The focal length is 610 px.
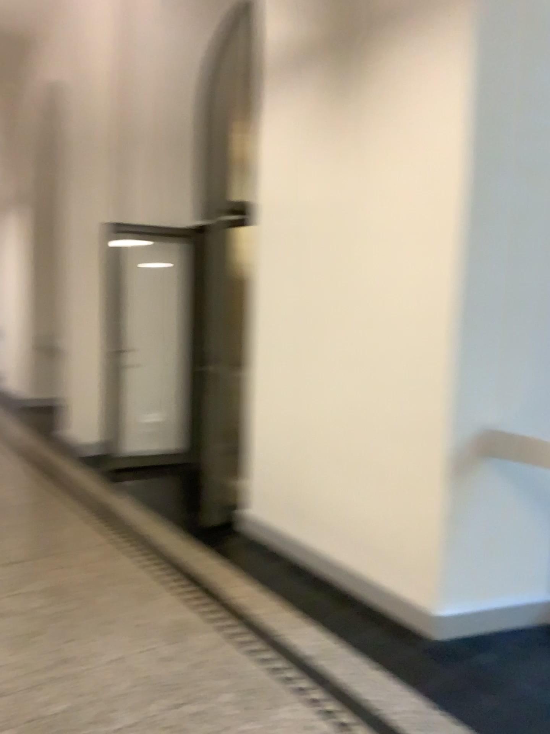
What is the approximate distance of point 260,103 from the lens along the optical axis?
12.3 feet

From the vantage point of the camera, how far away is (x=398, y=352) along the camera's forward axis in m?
2.88

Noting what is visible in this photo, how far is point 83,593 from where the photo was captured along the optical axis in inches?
120

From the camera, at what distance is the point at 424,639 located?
2.70 m

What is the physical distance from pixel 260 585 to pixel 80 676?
3.55ft

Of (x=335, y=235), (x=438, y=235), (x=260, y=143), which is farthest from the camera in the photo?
(x=260, y=143)

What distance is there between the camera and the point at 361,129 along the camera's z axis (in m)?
3.03

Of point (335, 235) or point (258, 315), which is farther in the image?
point (258, 315)

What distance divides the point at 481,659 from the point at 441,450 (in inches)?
34.5

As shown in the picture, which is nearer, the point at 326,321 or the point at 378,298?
the point at 378,298

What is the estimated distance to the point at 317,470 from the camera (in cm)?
338

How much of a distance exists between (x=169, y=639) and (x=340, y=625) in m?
0.78

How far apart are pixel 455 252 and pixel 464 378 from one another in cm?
54

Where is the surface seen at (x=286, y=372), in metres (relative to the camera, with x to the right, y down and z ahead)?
(0.06, 0.05, 3.60)

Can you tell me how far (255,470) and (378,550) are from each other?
1091 mm

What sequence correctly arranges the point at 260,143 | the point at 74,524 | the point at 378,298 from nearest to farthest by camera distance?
the point at 378,298 → the point at 260,143 → the point at 74,524

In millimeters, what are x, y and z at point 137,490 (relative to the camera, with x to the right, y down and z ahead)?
(-1060, 958, 4684)

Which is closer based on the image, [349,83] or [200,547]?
[349,83]

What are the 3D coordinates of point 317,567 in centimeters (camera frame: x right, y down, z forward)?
(23, 110, 334)

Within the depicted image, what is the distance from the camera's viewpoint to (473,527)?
281cm

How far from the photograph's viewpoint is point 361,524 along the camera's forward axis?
3113mm

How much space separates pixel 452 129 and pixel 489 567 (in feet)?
6.48

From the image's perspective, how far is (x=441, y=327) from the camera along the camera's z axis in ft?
8.81
